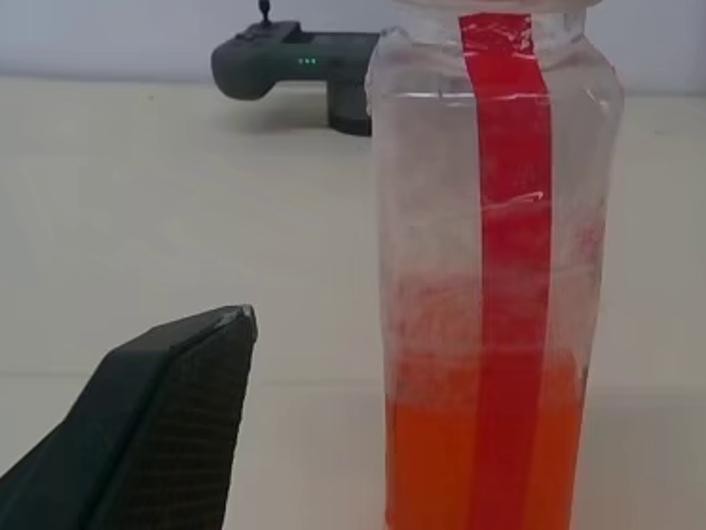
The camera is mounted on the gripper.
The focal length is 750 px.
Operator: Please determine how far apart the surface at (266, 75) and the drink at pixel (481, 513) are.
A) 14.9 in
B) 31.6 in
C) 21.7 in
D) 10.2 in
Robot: A
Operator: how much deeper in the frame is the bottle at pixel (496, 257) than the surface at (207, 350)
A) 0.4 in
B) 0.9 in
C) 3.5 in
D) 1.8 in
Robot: D
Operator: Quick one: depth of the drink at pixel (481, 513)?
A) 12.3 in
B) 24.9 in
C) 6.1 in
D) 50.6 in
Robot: C
